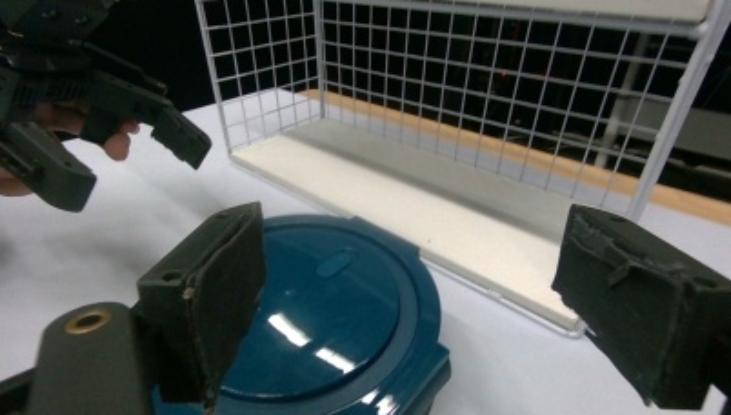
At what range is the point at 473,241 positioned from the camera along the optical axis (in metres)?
0.323

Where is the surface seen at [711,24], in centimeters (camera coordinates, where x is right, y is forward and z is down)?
(14.4, 16.1, -7.6)

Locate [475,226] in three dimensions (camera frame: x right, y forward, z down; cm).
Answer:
(9.5, 34.0, 1.7)

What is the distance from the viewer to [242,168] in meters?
0.460

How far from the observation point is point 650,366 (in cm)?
6.9

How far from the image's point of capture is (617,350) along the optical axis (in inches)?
3.06

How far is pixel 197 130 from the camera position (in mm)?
277

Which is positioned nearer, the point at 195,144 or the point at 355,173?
the point at 195,144

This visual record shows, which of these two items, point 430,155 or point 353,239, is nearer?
point 353,239

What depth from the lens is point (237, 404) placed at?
153 millimetres

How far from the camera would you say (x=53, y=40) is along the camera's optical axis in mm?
228

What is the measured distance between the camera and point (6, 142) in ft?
0.568

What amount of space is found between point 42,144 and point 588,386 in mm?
308

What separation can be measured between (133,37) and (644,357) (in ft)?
2.900

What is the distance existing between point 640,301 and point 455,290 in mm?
231

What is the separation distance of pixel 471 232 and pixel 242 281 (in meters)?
0.276

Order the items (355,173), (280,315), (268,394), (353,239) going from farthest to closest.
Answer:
(355,173)
(353,239)
(280,315)
(268,394)

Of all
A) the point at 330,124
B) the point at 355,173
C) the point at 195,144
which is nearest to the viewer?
the point at 195,144

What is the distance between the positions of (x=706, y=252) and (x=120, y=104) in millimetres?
472

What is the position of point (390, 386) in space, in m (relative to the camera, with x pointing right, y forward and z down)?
(0.010, 0.157, 0.072)

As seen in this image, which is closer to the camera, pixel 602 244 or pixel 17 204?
pixel 602 244

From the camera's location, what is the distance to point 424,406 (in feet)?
0.543

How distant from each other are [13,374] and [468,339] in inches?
10.90
